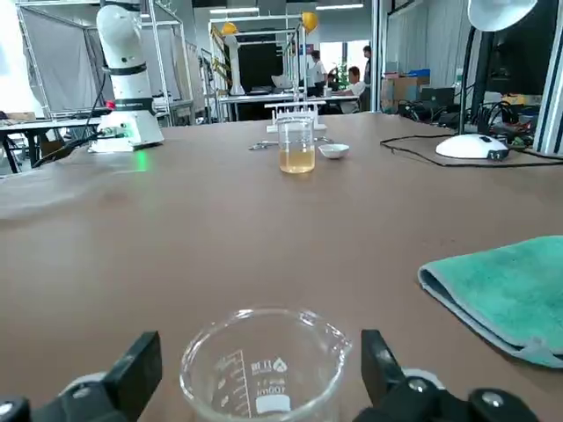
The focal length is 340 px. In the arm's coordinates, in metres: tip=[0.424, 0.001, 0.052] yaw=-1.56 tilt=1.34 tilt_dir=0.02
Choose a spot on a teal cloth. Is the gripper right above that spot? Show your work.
Teal cloth: at (505, 290)
Spot straight below the gripper: (264, 337)
Error right in the image: about 0.169 m
Error up in the image: about 0.085 m
Image right, in the arm's axes = (cos(yaw), sin(yaw)) = (cos(-1.56), sin(-1.56)) = (0.011, -1.000)
Image up, in the arm's axes = (-sin(yaw), cos(yaw)) = (1.000, 0.011)
Move = error right * image right + error up * image up = 0.169 * (0.011, -1.000) + 0.085 * (1.000, 0.011) = (0.087, -0.168) m
Goal = tip + move = (0.424, 0.001) + (0.087, -0.168) = (0.511, -0.167) m
Distance to move = sqrt(0.087^2 + (-0.168)^2) = 0.189 m
Lined up (within 0.02 m)? 0.189 >= 0.02, so no
